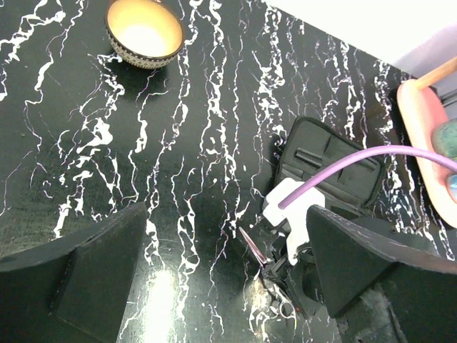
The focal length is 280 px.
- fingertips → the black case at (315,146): 39.4 cm
